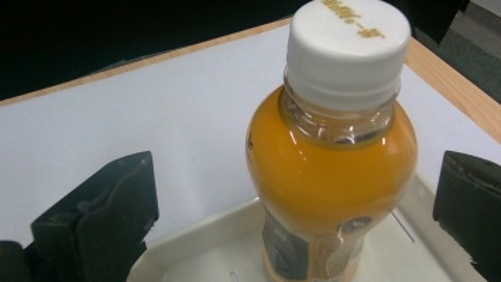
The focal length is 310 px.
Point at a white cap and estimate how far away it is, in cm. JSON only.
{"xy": [349, 30], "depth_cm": 7.5}
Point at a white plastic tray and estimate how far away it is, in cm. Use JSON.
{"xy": [198, 277], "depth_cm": 19.8}
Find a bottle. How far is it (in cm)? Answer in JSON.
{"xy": [332, 144], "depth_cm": 9.0}
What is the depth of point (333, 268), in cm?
14.6
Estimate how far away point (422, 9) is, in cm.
104.3
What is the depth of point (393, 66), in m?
0.074
